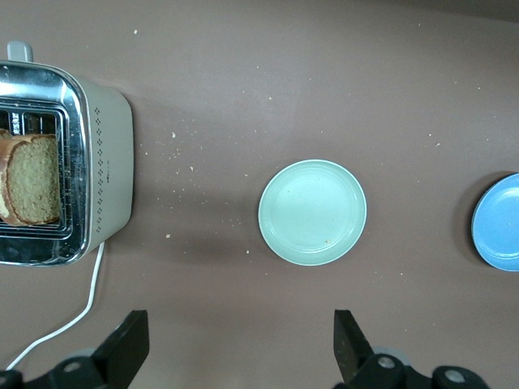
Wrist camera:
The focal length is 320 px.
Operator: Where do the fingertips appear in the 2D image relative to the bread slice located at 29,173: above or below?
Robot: The fingertips appear below the bread slice located at 29,173 in the 2D image.
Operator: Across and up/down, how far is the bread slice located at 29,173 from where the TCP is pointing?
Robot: For the TCP to aim directly at the bread slice located at 29,173, the required in-plane correction is 0.255 m left and 0.073 m up.
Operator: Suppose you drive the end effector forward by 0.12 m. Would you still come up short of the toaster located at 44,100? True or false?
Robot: True.
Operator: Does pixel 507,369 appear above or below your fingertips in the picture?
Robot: Pixel 507,369 appears below the fingertips in the picture.
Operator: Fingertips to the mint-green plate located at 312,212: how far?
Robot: The distance separating the mint-green plate from the fingertips is 0.435 m.
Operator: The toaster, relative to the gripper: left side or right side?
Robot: With the gripper as reference, the toaster sits to the left.
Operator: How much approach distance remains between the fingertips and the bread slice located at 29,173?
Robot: Counting only the direction the gripper points, the bread slice located at 29,173 is ahead of the jaw tips by 0.197 m.
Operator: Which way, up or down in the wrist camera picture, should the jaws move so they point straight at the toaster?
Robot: To aim directly at the toaster, the end effector must shift, in its own camera frame, up.
